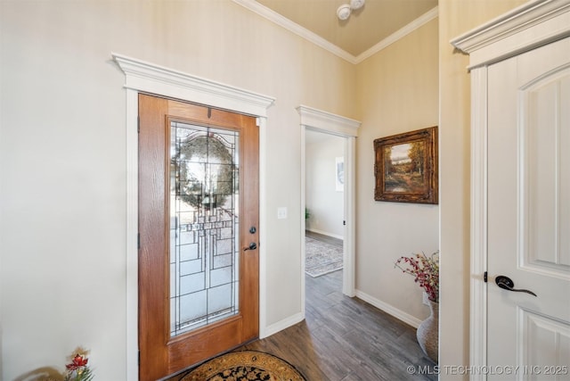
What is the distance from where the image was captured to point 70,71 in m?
1.31

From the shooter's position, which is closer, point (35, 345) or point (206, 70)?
point (35, 345)

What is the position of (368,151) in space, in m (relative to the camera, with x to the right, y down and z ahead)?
(1.08, -0.51, 2.72)

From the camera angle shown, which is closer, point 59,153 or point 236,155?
point 59,153

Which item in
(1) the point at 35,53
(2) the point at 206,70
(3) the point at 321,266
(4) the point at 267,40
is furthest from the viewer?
(3) the point at 321,266

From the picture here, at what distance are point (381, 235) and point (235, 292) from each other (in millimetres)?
1813

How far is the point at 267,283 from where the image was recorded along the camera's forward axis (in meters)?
2.10

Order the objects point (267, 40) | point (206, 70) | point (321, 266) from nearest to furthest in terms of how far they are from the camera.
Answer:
point (206, 70)
point (267, 40)
point (321, 266)

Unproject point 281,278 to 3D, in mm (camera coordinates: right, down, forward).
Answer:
(-33, 926, 2201)

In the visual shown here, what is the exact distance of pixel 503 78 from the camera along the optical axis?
1144 millimetres

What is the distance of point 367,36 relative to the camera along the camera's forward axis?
2445mm

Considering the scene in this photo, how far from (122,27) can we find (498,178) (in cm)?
256

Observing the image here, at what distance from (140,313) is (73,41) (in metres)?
1.86

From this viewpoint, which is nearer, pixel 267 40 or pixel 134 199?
pixel 134 199

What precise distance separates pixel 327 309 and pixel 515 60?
267 centimetres

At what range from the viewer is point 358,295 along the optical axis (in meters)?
2.84

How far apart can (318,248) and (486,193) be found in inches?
162

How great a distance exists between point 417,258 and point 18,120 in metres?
3.28

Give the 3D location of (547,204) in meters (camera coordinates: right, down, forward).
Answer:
(1.29, 0.07, 1.03)

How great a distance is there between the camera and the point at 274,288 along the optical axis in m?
2.15

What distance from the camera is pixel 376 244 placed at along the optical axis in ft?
8.68

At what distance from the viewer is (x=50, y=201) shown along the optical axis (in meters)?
1.27

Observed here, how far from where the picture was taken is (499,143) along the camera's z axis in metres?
1.15
